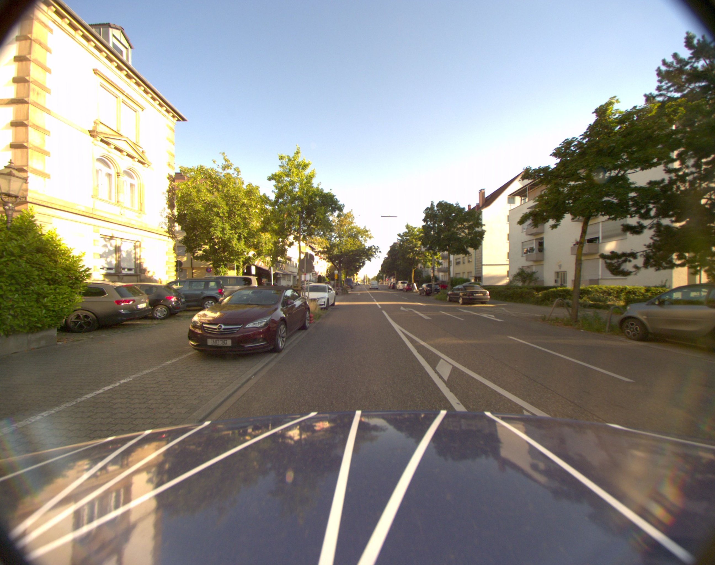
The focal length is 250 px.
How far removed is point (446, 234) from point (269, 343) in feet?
56.8

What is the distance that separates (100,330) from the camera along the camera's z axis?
8116mm

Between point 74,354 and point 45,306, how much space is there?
1159 millimetres

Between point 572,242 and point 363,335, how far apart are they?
2415 centimetres

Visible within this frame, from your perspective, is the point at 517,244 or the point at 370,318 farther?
the point at 517,244

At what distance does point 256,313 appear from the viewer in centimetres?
552

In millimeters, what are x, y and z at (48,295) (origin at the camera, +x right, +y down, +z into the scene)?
(-6558, 210, 5314)

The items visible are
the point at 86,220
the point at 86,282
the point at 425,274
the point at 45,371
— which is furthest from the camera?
the point at 425,274

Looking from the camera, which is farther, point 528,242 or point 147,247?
point 528,242

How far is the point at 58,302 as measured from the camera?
5529 millimetres

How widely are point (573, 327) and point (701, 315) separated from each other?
3.35 metres

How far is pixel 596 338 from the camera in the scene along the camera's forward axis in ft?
25.2

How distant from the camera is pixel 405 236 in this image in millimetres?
37380

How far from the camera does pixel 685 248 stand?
8.38 m

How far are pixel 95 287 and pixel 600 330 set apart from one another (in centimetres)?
1549

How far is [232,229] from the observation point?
1869 cm

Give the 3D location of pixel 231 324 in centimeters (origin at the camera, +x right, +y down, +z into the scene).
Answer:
(-250, 77, 492)

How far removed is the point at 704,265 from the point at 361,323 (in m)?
12.4

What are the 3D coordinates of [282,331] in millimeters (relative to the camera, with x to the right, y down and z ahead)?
(-1758, 1062, 5808)

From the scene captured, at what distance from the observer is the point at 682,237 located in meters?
8.05

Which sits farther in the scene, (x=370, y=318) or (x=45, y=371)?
(x=370, y=318)

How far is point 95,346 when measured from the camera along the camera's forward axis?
627 centimetres

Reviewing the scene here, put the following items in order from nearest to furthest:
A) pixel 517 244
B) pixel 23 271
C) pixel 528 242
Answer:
1. pixel 23 271
2. pixel 528 242
3. pixel 517 244
